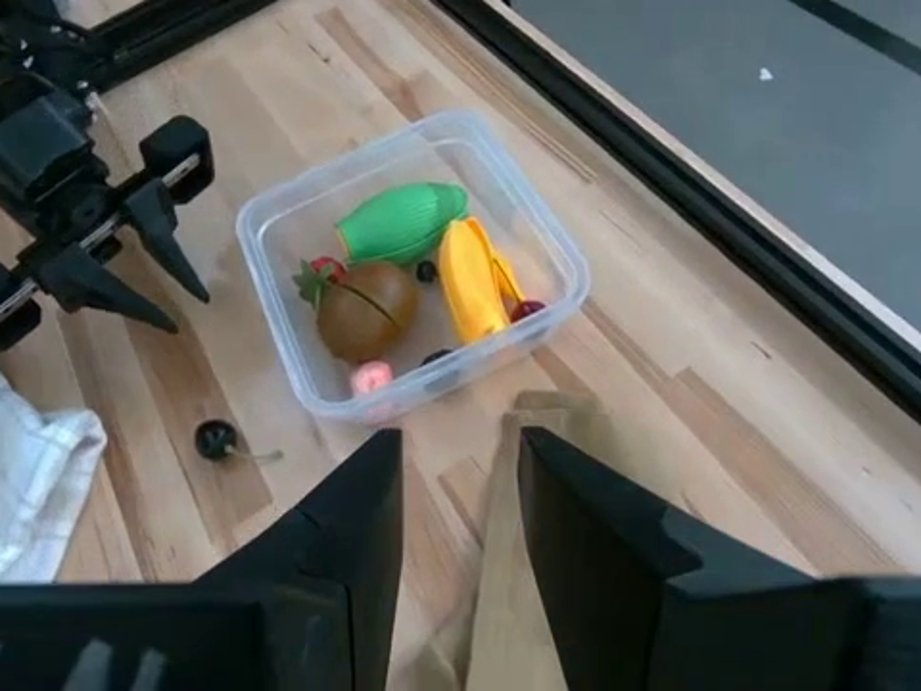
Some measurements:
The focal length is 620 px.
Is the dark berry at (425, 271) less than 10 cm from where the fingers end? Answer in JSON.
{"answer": false}
